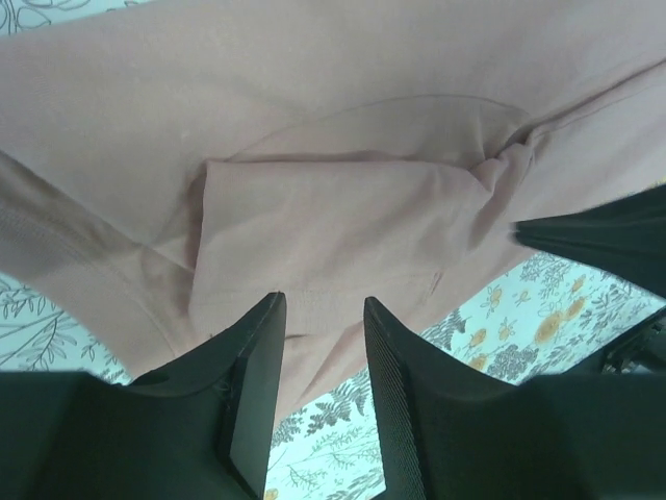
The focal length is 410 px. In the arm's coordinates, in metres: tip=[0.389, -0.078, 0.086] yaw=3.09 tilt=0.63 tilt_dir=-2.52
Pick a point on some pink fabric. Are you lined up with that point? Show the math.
Pink fabric: pixel (209, 155)
Going straight down, the gripper lands at: (252, 230)
Error right in the image ≈ -0.016 m
Error up in the image ≈ 0.039 m
Image right, in the arm's axes = (cos(yaw), sin(yaw)) = (cos(3.09), sin(3.09)) = (-0.999, 0.052)
Image up, in the arm's axes = (-sin(yaw), cos(yaw)) = (-0.052, -0.999)
Move = error right × image right + error up × image up = -0.016 × (-0.999, 0.052) + 0.039 × (-0.052, -0.999) = (0.014, -0.040) m
Goal = tip + move = (0.389, -0.078) + (0.014, -0.040) = (0.403, -0.118) m
Length of the move = √(0.014² + (-0.040)²) = 0.042 m
Lined up (within 0.02 m)? 0.042 ≥ 0.02, so no
